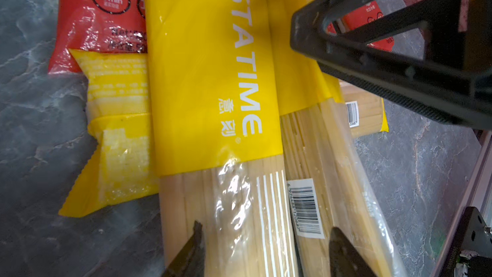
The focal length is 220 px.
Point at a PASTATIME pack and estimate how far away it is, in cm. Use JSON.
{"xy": [209, 54], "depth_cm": 13.8}
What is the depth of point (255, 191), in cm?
14.1
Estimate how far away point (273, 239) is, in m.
0.144
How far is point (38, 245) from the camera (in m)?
0.119
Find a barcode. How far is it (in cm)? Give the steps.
Pixel: (307, 208)
Edge pixels: (291, 212), (318, 207)
Size in pixels = sqrt((318 - 291)^2 + (212 - 207)^2) = 27 px
True size: about 2.0 cm
Depth = focal length * true size / size in pixels = 220 * 2.0 / 27 = 16.3 cm
